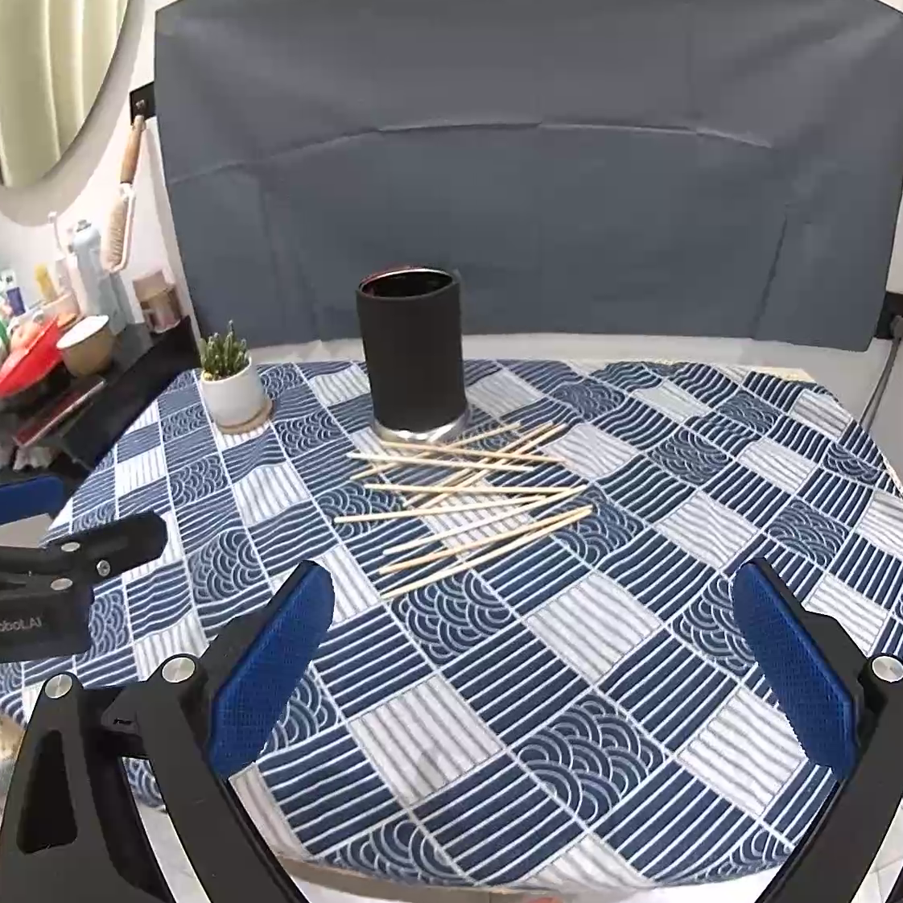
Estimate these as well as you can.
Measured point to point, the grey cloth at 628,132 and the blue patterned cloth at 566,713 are 634mm apart.
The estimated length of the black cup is 187mm.
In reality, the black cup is 98mm wide.
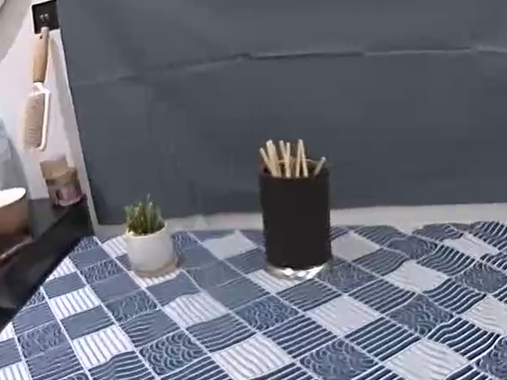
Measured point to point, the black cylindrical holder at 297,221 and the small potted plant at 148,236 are 241mm apart.
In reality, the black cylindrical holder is 100mm wide.
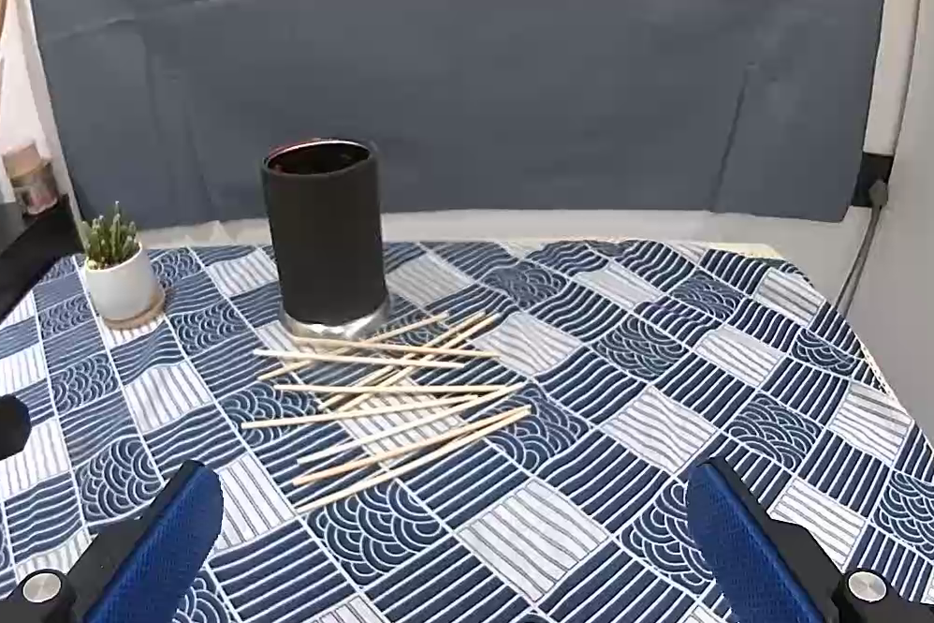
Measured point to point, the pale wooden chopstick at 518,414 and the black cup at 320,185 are 244mm apart.
